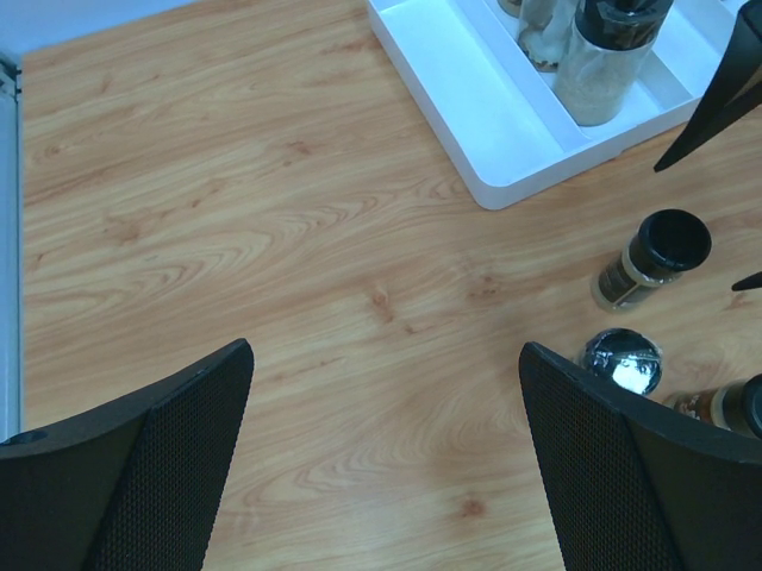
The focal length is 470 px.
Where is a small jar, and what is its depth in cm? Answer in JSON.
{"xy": [614, 32], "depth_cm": 32.8}
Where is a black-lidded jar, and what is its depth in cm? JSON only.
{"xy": [670, 244], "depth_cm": 27.6}
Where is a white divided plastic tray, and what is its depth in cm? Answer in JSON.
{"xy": [508, 136], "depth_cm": 42.8}
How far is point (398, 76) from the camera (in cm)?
46.7
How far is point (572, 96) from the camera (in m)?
0.399
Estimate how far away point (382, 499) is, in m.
0.345
